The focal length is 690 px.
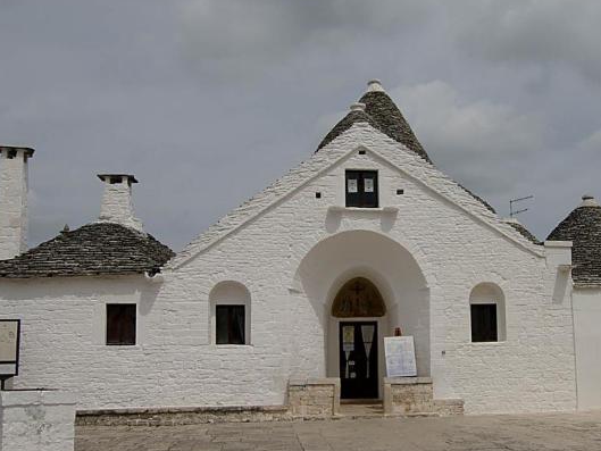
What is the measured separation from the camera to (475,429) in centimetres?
1257

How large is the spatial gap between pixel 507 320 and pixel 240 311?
6.47 m

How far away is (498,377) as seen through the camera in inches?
633

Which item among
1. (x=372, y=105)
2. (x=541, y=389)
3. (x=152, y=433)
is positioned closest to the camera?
(x=152, y=433)

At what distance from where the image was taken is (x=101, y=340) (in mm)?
16107

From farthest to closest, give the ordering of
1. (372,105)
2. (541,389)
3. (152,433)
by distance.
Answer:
(372,105), (541,389), (152,433)

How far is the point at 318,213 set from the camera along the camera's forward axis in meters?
16.7

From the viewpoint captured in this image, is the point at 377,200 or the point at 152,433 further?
the point at 377,200

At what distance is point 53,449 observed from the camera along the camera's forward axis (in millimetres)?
9158

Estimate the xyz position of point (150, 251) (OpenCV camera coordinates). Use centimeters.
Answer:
(-367, 68, 1784)

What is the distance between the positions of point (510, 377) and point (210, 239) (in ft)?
25.9

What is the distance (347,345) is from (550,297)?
559cm

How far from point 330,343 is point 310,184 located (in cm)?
451

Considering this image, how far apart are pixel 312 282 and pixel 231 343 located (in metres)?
2.59

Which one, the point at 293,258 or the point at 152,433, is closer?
the point at 152,433

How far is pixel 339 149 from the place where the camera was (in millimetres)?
16986

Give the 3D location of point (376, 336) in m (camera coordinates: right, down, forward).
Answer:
(2.09, 3.06, 18.71)

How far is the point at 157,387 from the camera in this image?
52.0 feet

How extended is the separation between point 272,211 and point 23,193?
6.51 m

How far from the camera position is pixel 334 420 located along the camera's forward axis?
49.0 ft

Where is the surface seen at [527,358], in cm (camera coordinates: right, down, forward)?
(557, 326, 1626)

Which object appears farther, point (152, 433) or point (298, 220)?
point (298, 220)

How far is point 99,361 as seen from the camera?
629 inches
